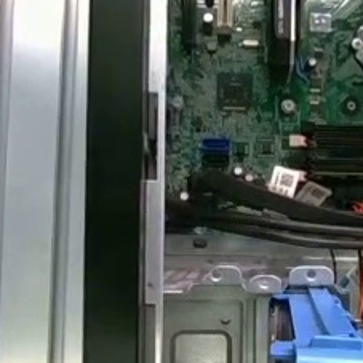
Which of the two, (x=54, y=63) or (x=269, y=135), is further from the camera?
(x=54, y=63)

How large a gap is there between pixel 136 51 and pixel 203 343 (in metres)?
0.215

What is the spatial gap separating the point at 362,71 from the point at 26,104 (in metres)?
0.207

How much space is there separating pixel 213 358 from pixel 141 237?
0.185 meters

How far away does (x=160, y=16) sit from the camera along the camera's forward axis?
0.238m

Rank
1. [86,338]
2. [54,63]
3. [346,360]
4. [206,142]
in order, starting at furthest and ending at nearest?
[54,63], [206,142], [86,338], [346,360]

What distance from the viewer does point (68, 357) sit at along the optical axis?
1.292 feet

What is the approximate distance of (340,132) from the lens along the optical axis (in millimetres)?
371

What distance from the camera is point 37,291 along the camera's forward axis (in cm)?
39.9

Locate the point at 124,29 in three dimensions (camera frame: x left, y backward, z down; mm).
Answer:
(19, -230, -53)

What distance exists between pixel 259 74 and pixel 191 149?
6.2 cm

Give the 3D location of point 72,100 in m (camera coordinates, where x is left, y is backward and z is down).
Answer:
(0.065, -0.409, -0.050)

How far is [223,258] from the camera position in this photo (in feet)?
1.192

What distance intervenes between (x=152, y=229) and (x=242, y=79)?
17.8 cm

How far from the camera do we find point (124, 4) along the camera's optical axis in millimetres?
231

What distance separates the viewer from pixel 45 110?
0.409m

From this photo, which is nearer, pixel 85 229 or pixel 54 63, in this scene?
pixel 85 229

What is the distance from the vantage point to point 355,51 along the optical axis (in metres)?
0.381

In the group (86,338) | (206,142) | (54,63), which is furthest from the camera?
(54,63)

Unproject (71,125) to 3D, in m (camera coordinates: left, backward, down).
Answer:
(0.066, -0.407, -0.034)

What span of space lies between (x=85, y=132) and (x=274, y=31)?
0.455 ft

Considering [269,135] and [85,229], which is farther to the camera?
[269,135]

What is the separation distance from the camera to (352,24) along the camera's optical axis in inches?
15.07
